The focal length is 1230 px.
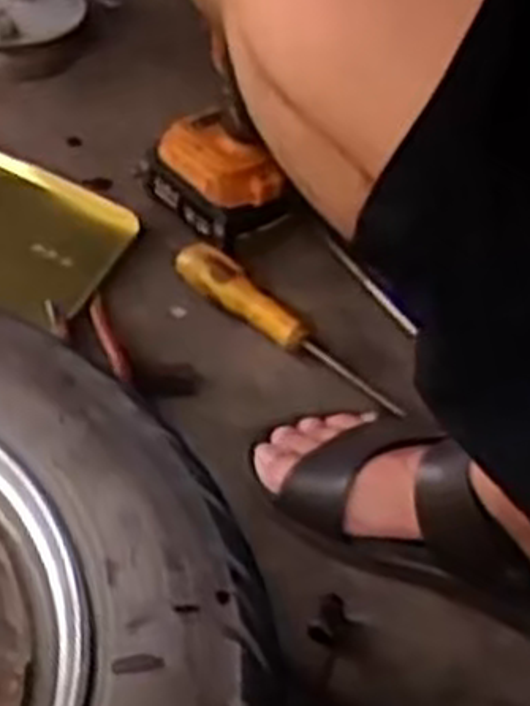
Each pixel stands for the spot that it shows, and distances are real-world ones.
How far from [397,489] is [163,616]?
12.24 inches

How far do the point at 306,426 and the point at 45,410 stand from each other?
32.0 centimetres

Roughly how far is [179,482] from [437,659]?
0.29 m

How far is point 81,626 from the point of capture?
42.2cm

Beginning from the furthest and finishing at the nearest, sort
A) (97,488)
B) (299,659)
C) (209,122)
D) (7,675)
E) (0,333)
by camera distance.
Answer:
1. (209,122)
2. (299,659)
3. (0,333)
4. (97,488)
5. (7,675)

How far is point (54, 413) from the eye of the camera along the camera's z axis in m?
0.48

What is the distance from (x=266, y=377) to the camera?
84.3 centimetres

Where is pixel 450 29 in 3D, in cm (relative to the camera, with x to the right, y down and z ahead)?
(6.6, -11.6, 44.8)

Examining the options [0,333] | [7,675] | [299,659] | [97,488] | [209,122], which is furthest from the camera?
[209,122]

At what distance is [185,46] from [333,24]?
0.72 m

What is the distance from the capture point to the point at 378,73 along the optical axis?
453 mm

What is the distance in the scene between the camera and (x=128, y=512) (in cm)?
44.6

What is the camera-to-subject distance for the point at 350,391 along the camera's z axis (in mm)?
835

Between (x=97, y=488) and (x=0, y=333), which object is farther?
(x=0, y=333)

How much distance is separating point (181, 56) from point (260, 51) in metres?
0.66

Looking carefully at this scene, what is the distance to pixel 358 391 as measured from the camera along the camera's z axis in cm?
83.6

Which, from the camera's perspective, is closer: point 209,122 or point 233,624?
point 233,624

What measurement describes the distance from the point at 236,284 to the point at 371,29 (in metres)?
0.43

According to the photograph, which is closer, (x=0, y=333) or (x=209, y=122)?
(x=0, y=333)

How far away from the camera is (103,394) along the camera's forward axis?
492 millimetres

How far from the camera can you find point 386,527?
71.3 centimetres

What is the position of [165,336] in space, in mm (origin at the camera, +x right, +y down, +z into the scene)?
(-70, -11, 863)

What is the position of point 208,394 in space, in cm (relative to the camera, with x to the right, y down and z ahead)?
(-3.9, 2.9, 83.1)
